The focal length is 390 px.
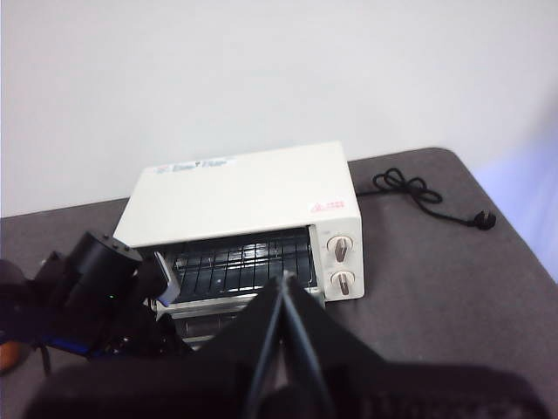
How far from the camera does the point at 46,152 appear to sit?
92.1 cm

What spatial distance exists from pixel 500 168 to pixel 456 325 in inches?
24.21

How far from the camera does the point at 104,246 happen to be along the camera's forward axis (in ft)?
1.245

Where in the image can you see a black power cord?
(431, 202)

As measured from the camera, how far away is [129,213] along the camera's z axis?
60.1 cm

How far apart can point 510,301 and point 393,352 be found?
0.210 m

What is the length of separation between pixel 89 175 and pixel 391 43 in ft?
2.508

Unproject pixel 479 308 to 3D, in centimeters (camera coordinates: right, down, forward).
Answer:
(30.5, 15.9, 62.5)

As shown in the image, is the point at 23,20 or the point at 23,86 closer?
the point at 23,20

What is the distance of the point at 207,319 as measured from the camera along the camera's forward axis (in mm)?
666

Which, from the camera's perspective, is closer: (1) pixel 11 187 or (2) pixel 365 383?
(2) pixel 365 383

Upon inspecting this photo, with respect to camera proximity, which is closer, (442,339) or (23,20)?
(442,339)

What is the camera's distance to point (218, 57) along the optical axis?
821mm

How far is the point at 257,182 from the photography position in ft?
2.030

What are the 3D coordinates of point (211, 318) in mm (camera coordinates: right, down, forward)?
(-126, 186, 664)

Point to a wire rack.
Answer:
(243, 262)

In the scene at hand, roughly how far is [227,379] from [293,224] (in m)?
0.480

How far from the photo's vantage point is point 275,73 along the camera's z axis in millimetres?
851

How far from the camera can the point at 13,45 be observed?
77.5cm

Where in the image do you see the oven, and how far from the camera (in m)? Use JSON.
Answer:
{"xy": [252, 188], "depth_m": 0.608}
